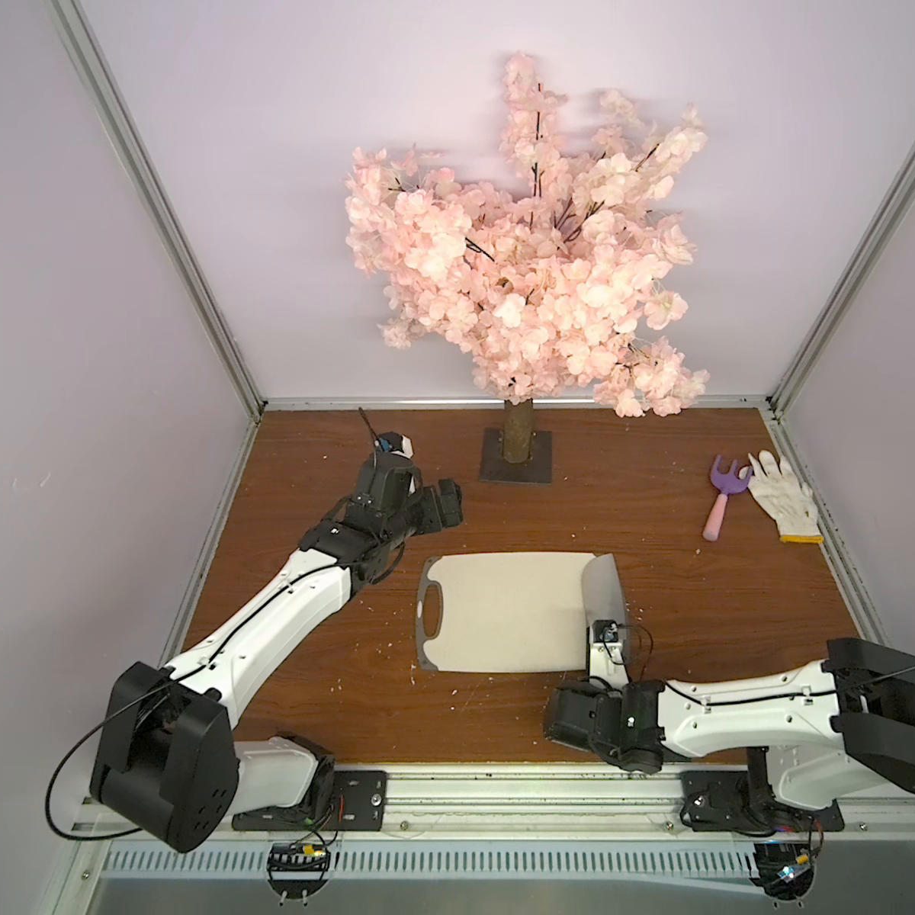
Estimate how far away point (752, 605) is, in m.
0.933
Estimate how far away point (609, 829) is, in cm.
73.2
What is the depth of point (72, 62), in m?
0.743
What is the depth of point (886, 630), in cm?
95.1
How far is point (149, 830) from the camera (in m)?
0.418
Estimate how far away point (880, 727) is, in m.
0.421
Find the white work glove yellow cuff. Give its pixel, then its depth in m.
(793, 505), 1.054 m
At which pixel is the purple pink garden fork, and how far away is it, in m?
(730, 482), 1.075 m
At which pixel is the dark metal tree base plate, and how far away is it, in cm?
(494, 465), 112.5 cm
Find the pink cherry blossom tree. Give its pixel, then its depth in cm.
(555, 274), 65.9 cm
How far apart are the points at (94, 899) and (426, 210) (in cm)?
94.6
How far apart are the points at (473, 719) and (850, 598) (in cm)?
68.4
